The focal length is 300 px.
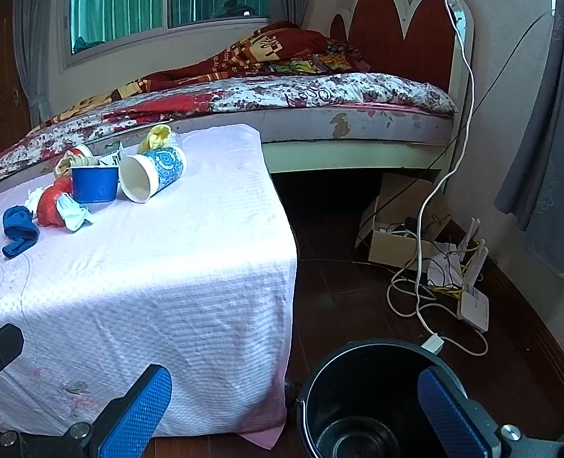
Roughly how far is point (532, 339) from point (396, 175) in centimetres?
72.8

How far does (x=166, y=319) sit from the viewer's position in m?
0.278

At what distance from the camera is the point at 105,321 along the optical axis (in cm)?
26.3

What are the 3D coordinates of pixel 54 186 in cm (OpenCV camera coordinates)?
(-35.7, -8.5, 36.4)

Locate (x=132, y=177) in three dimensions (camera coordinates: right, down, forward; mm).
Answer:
(-206, -79, 373)

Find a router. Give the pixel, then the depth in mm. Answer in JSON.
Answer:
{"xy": [469, 296], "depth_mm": 721}

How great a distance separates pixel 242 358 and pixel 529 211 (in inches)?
27.47

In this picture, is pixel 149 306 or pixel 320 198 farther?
pixel 320 198

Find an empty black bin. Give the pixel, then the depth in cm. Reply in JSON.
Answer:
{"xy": [375, 426], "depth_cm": 46.7}

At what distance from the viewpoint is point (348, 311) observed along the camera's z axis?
2.510 ft

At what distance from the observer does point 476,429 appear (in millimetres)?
55

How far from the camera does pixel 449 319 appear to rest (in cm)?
71.5

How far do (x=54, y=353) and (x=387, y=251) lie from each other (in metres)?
0.874

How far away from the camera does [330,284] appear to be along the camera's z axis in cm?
85.5

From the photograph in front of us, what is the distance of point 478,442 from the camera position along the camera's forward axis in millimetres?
50

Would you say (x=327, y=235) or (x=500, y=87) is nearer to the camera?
(x=500, y=87)

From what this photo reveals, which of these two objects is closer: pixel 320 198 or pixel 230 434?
pixel 230 434

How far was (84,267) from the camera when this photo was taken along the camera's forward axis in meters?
0.268

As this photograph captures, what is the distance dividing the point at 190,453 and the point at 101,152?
78.3 centimetres
